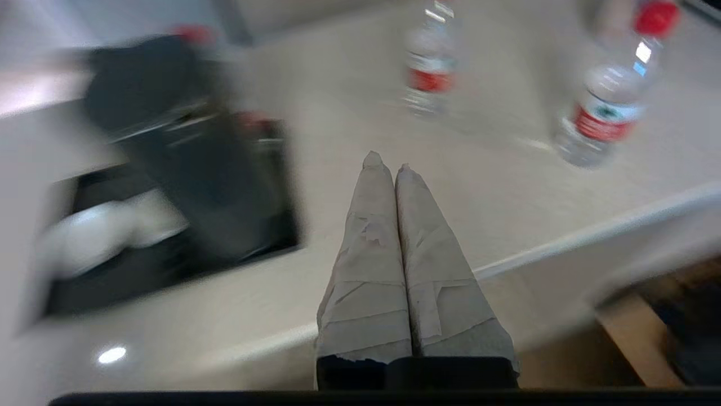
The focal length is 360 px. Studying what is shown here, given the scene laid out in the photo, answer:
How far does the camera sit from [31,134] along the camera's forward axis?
62.0 centimetres

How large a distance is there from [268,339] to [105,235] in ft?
0.906

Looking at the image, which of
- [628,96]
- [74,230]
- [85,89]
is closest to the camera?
[85,89]

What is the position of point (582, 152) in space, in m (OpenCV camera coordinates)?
(0.275, -0.064, 0.449)

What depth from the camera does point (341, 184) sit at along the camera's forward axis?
0.491 metres

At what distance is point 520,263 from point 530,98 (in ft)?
0.841

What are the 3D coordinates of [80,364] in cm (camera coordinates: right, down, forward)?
(-32.1, 18.3, 41.1)

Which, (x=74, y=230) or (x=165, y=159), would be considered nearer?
(x=165, y=159)

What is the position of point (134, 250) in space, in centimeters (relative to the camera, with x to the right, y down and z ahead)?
(-29.9, 6.0, 47.6)

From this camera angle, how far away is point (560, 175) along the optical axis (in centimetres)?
45.9

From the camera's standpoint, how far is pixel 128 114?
259 mm

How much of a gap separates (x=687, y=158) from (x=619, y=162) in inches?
3.34

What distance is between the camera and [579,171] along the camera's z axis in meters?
0.461

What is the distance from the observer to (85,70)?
0.946 feet

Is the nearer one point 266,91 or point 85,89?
point 85,89

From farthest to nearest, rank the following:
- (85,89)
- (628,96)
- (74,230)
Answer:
(74,230) > (628,96) > (85,89)

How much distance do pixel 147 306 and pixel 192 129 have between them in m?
0.268

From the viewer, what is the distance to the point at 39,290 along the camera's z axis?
1.520ft

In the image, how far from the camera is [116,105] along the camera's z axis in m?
0.264

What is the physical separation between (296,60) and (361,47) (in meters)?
0.118

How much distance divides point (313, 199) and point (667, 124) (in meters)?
0.489

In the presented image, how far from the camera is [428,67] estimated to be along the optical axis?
455 mm

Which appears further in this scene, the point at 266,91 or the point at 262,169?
the point at 266,91
